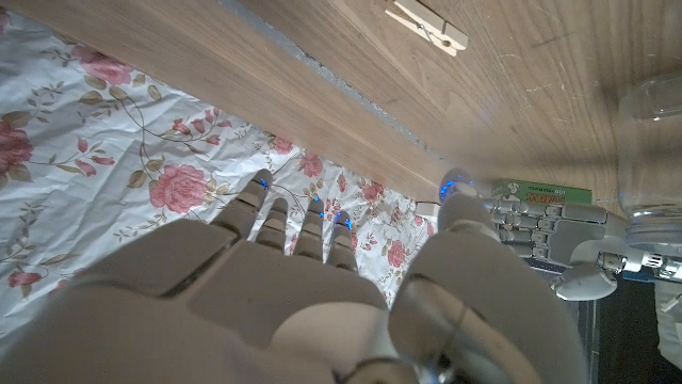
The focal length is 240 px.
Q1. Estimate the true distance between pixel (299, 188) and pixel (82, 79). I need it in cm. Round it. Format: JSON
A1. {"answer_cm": 37}

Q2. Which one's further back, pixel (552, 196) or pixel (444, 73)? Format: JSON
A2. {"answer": "pixel (552, 196)"}

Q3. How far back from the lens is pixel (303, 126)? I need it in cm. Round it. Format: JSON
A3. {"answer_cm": 44}

